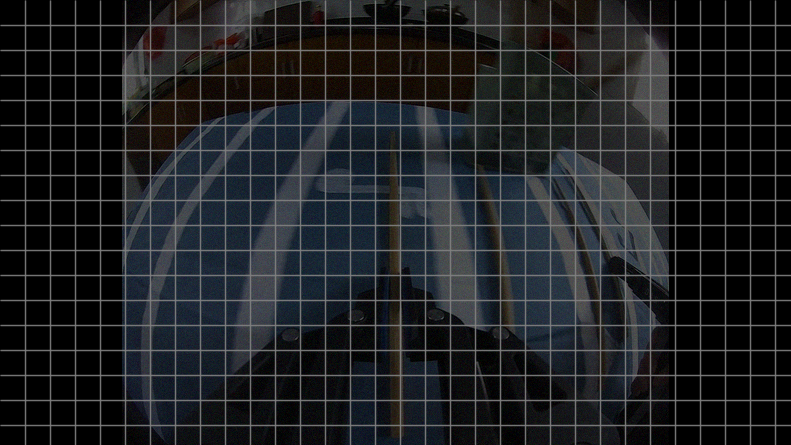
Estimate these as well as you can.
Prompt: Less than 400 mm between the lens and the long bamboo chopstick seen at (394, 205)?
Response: Yes

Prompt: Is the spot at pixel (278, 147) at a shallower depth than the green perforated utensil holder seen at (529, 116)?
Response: No

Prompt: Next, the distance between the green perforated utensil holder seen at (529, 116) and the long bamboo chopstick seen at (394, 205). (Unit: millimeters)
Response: 164 mm

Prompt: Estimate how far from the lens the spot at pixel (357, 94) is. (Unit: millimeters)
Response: 1115 mm

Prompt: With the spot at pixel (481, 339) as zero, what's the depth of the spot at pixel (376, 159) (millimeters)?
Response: 135 mm

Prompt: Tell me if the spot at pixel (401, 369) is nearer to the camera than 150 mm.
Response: Yes

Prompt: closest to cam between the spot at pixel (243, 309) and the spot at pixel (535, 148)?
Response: The spot at pixel (243, 309)

